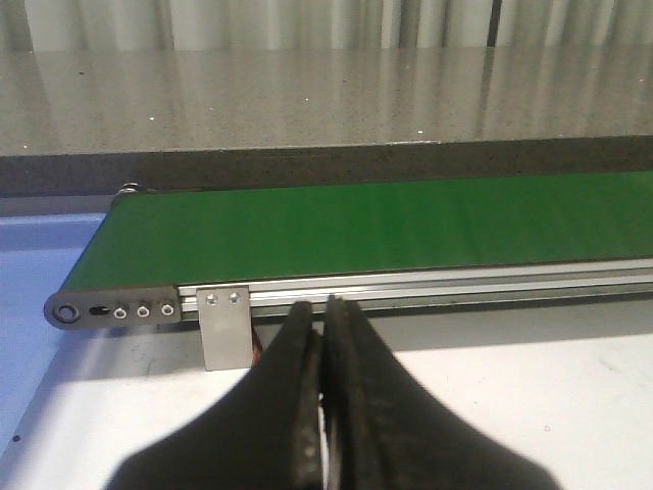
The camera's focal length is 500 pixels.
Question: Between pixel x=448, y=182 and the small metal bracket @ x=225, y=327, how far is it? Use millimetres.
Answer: Close to 248 millimetres.

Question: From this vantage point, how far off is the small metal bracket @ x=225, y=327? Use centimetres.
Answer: Depth: 33.8 centimetres.

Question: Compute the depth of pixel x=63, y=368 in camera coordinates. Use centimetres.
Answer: Its depth is about 35.5 centimetres.

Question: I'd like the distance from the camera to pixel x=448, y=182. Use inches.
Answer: I'd estimate 18.4 inches.

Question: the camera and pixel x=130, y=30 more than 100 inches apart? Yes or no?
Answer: no

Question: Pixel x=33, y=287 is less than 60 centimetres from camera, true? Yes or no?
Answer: yes

